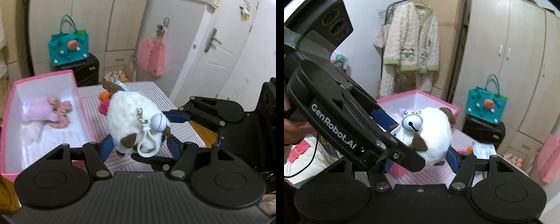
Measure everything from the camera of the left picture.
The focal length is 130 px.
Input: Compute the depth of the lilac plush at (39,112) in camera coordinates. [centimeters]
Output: 25.9
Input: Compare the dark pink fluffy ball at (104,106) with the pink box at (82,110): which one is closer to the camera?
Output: pink box
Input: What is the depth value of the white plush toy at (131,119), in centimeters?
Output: 14.1
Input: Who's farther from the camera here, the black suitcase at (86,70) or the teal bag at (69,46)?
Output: black suitcase
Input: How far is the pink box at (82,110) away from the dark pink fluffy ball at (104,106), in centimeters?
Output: 13.0
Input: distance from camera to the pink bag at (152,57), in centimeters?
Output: 101.9
